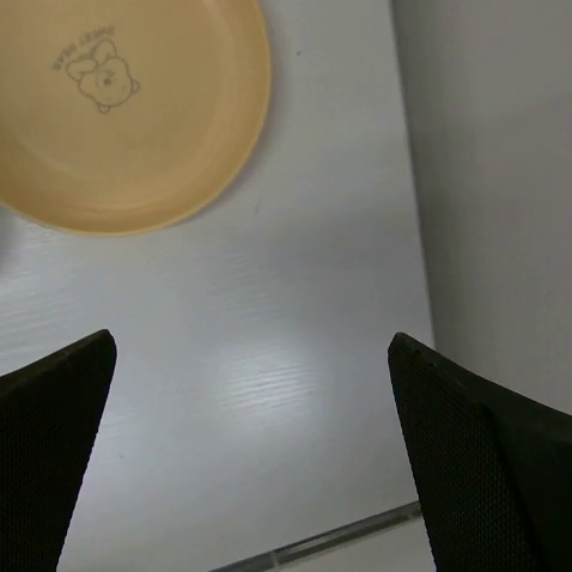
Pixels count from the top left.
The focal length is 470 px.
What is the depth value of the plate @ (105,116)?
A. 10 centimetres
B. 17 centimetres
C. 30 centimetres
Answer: C.
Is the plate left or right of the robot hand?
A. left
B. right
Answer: A.
